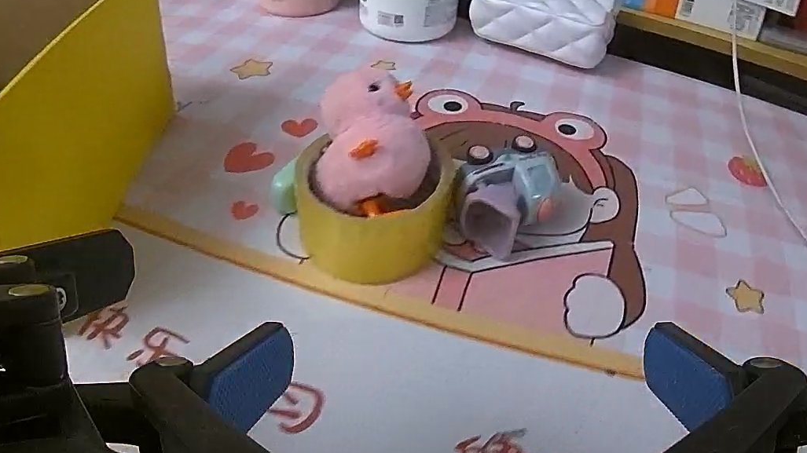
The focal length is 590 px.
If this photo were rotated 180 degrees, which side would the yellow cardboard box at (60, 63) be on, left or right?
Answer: right
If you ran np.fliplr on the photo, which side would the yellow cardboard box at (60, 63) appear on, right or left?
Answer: right
